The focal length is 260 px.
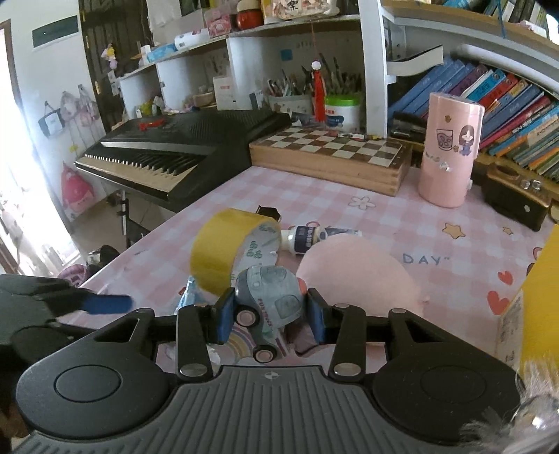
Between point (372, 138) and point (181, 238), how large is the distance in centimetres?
38.5

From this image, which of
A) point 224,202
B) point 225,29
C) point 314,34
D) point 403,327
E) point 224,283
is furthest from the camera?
point 314,34

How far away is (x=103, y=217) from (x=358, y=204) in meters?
2.377

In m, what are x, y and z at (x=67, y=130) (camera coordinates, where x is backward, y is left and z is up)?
(-1.627, 1.738, 0.881)

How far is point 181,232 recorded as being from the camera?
1.190 ft

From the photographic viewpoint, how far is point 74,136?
1.702m

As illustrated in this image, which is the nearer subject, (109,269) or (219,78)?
(109,269)

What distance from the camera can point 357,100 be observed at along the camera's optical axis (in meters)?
0.544

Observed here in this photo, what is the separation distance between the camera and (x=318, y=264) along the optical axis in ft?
0.646

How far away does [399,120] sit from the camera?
46.2 cm

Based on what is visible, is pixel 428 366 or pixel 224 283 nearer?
pixel 428 366

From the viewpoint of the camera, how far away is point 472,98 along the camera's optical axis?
1.166 ft

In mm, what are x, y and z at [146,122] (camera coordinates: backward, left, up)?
(-858, 467, 418)

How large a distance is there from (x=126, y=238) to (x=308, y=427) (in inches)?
54.45

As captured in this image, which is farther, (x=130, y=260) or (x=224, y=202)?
(x=224, y=202)

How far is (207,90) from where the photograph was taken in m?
0.896

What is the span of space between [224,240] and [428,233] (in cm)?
25.6

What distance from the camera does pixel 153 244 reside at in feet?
1.146

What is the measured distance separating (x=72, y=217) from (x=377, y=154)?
2524 mm

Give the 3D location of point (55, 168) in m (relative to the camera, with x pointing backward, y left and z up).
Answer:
(-1.651, 1.860, 0.553)

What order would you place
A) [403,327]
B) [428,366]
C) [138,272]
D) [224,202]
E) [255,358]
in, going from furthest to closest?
[224,202] → [138,272] → [255,358] → [403,327] → [428,366]

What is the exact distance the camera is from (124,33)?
3.678ft

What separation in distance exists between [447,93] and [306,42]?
504mm
